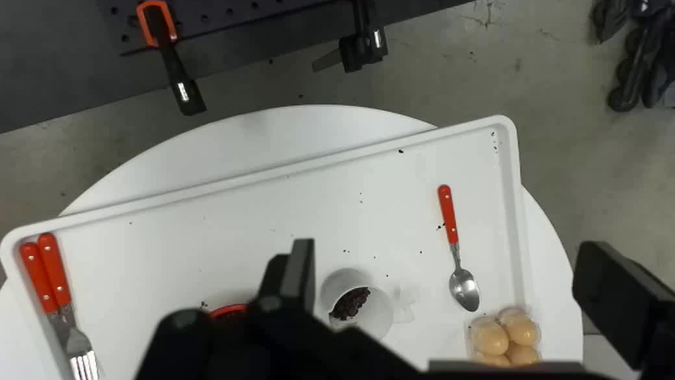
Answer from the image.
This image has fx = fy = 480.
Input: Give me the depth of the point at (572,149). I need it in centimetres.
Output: 151.9 centimetres
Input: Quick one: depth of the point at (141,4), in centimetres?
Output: 46.8 centimetres
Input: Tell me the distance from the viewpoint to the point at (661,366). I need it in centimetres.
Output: 8.9 centimetres
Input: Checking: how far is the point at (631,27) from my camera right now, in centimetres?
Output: 146.4 centimetres
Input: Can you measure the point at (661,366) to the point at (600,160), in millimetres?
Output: 1672 millimetres
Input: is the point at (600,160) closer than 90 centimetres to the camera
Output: no
